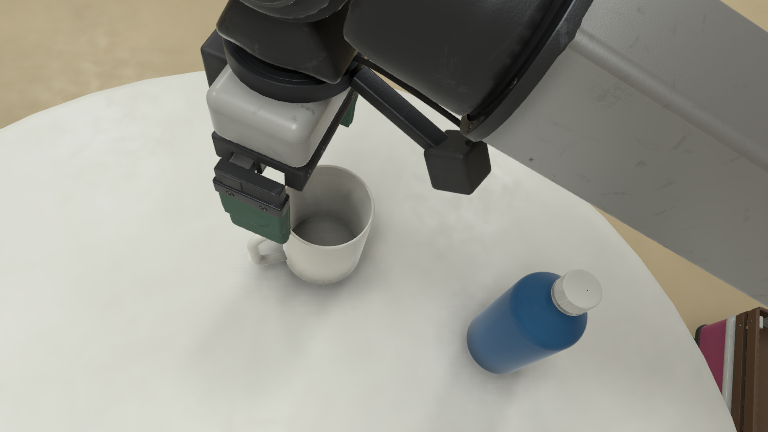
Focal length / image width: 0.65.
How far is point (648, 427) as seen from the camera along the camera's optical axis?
21.17 inches

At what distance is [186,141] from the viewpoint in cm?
60.3

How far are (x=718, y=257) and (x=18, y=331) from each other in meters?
0.57

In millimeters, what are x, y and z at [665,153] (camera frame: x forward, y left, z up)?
(177, -98, 22)

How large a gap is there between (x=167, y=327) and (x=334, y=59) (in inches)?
15.54

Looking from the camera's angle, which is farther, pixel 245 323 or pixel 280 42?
pixel 245 323

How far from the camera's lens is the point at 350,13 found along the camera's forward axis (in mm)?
172

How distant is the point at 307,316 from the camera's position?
534 millimetres

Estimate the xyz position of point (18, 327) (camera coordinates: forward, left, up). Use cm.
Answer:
(48.7, 35.1, -10.7)

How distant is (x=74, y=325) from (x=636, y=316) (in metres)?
0.61

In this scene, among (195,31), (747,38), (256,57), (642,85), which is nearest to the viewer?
(642,85)

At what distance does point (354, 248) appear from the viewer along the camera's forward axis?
48.2 centimetres

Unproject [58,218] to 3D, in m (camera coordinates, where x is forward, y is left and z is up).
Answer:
(0.539, 0.346, -0.003)

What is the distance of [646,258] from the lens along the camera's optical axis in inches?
58.07

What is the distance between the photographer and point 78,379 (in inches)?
18.72

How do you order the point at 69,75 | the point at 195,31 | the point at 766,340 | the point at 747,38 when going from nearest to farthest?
1. the point at 747,38
2. the point at 766,340
3. the point at 69,75
4. the point at 195,31

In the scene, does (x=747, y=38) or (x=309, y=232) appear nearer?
(x=747, y=38)

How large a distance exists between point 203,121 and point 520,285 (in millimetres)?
422

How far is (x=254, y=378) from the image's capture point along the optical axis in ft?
1.64

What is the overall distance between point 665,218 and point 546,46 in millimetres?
96

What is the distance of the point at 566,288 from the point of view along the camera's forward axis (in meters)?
0.39

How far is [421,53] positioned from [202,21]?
1652mm

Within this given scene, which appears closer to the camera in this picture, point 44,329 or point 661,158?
point 661,158
